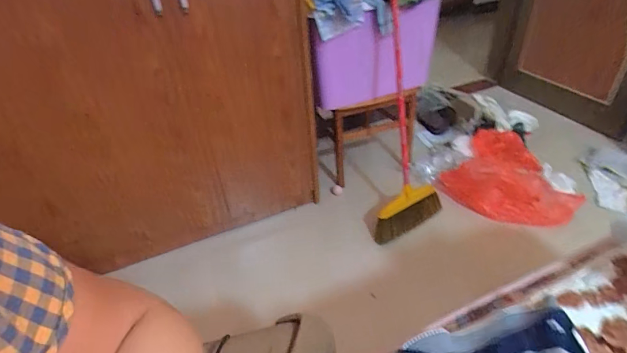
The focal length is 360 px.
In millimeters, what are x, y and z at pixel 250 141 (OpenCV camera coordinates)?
(-233, -129, 1340)

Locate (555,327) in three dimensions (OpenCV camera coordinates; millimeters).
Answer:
(320, 199, 479)

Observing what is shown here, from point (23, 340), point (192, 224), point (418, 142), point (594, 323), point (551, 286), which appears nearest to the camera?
point (23, 340)

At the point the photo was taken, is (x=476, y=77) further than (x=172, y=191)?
Yes

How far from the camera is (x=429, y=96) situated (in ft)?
6.748

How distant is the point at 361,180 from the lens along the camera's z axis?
1624 mm

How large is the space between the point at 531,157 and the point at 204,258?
145.5 centimetres

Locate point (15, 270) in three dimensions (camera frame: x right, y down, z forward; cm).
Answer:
(-17.2, 5.4, 21.0)

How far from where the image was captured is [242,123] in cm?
128.4

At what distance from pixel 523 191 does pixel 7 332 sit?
1485 mm

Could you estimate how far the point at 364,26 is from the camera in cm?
121.9

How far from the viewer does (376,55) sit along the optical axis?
147.8cm

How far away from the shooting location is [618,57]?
5.406 feet

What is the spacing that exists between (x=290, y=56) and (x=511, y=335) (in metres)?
0.947

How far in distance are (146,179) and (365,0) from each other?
0.944 meters

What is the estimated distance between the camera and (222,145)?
51.22 inches

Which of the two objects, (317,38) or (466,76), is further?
(466,76)

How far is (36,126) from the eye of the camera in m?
0.979

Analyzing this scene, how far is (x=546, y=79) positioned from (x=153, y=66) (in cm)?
195.6

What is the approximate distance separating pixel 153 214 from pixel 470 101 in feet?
5.677

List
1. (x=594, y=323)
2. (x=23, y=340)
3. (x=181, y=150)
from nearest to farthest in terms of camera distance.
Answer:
(x=23, y=340)
(x=594, y=323)
(x=181, y=150)

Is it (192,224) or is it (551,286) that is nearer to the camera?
(551,286)

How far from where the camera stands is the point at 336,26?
3.833 ft
